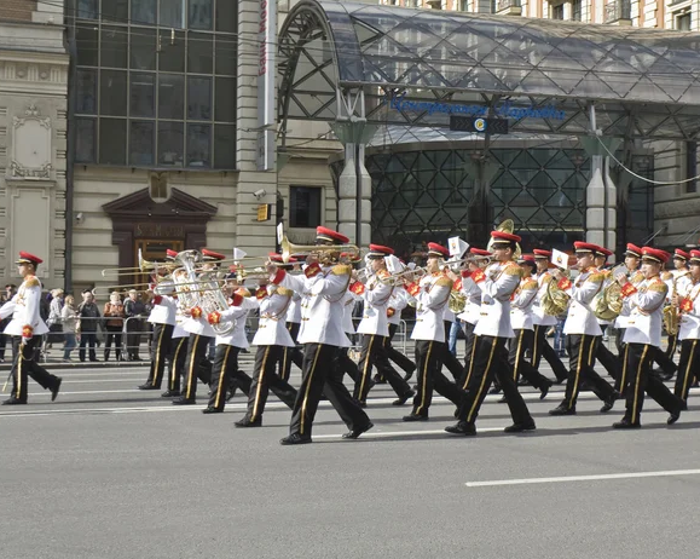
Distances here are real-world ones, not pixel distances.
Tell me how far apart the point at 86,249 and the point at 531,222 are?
21098 mm

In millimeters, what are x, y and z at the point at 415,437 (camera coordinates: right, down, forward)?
(609, 1472, 11829)

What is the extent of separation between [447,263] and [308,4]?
20648 mm

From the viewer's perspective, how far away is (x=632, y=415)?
12.5m

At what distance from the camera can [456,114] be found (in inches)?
1343

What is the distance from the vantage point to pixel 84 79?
103ft

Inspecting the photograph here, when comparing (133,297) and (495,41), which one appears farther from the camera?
(495,41)

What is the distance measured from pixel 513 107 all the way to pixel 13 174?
13529mm

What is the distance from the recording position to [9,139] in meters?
29.3

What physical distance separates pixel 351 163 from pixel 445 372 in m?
12.4

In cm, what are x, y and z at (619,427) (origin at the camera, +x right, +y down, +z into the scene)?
(267, 147, 1255)

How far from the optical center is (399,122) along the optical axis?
3353 centimetres

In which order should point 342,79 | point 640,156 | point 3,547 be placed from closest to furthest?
1. point 3,547
2. point 342,79
3. point 640,156

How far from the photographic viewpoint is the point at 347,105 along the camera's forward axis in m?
30.9

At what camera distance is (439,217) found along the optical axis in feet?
158

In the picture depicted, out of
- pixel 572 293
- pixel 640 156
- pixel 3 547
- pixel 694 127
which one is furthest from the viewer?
pixel 640 156

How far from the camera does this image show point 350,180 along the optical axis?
31.5 m

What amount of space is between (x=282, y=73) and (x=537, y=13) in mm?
23389

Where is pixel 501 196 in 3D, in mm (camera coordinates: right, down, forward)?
(5658, -3101, 47470)

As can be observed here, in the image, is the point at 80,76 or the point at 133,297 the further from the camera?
the point at 80,76

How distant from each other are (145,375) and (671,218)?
102 feet

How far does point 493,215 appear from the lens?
47.0 metres

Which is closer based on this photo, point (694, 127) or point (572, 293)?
point (572, 293)
